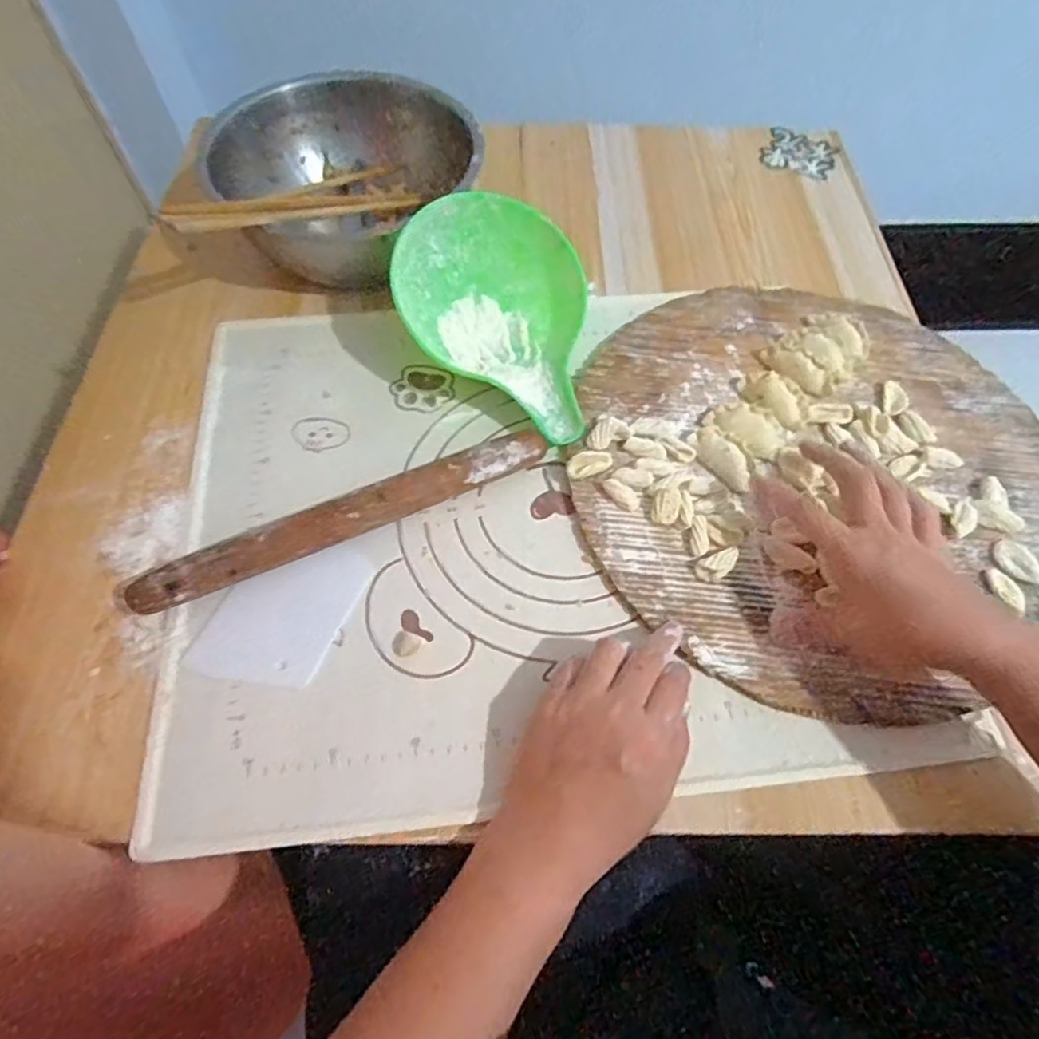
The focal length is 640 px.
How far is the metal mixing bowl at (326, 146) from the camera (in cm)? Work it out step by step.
Edge pixels: (198, 165), (481, 165)
True size: about 25.1 cm
Apparent size = 481 - 198 = 283 px
Distance from the camera = focal length * true size / apparent size = 640 * 25.1 / 283 = 56.8 cm
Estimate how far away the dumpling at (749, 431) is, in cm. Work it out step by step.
Edge pixels: (720, 407), (777, 453)
True size: about 5.3 cm
Apparent size = sqrt((777 - 720)^2 + (453 - 407)^2) = 73 px
Distance from the camera = focal length * true size / apparent size = 640 * 5.3 / 73 = 46.5 cm
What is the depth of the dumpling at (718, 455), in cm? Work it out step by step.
Edge pixels: (695, 432), (749, 483)
True size: about 5.3 cm
Apparent size = sqrt((749 - 695)^2 + (483 - 432)^2) = 74 px
Distance from the camera = focal length * true size / apparent size = 640 * 5.3 / 74 = 45.8 cm
